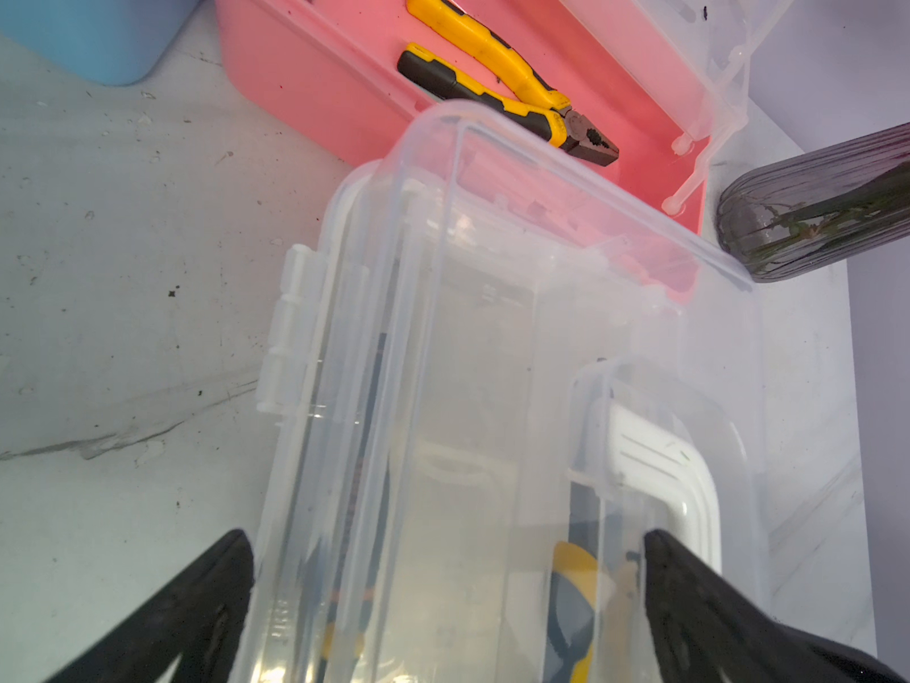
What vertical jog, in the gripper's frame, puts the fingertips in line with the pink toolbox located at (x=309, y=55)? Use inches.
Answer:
up by 4.4 inches
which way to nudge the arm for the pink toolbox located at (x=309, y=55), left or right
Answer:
left
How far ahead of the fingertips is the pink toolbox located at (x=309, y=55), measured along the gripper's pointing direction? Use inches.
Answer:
around 4.3 inches
